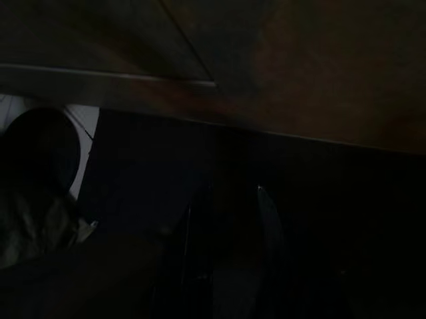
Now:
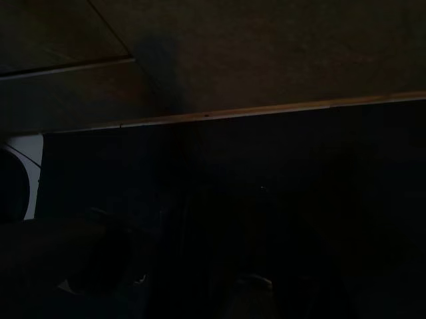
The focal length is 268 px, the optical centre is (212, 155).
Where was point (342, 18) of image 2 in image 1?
out of view
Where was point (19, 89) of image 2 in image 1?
[84, 80]
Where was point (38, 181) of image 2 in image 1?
[89, 153]
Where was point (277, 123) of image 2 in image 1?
[353, 158]
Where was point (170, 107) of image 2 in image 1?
[236, 119]
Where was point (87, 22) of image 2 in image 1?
[173, 49]
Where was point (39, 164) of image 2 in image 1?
[92, 136]
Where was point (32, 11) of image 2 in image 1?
[113, 30]
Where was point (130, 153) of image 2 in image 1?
[182, 149]
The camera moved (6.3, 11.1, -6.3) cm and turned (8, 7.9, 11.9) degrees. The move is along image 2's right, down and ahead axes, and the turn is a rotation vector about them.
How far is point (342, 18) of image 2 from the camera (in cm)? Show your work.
Match in image 1: out of view, so can't triangulate
Depth by eye ≈ 34.4 cm
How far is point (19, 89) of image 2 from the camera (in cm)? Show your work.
Match in image 1: (84, 80)
Lens distortion: small
Without the rotation = (84, 80) rotated by (-8, -7.9, -11.9) degrees = (29, 148)
Disparity in y = 148 - 89 = 59 px
Pixels from centre = 148 - 155 = -7 px
Depth = (focal length · move down - pixels from centre · move ahead) / disparity = (268 · 11.1 - (-7) · (-6.3)) / 59 = (2974.8 - 44.1) / 59 = 2930.7 / 59 = 49.7 cm
